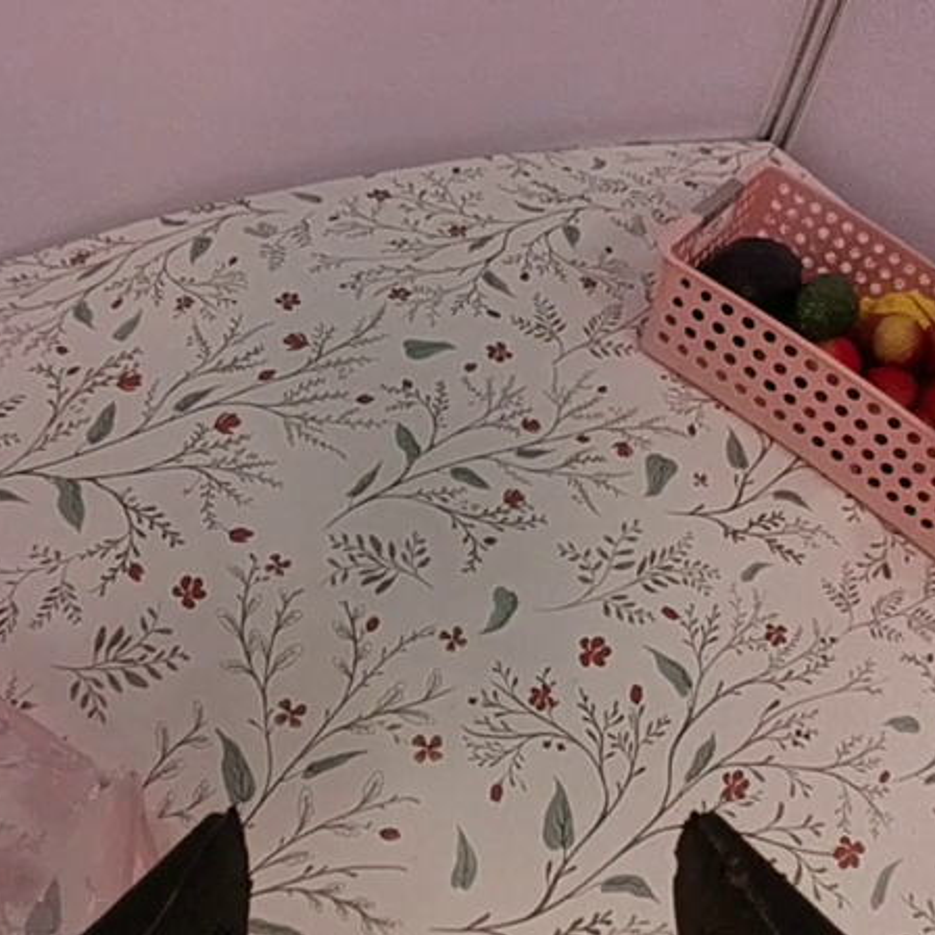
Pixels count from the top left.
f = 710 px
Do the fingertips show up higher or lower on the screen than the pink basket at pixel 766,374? The fingertips are lower in the image.
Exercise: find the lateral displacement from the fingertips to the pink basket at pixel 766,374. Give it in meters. 0.185 m to the right, approximately.
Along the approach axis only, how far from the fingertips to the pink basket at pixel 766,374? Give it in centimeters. Something like 33.4 cm.
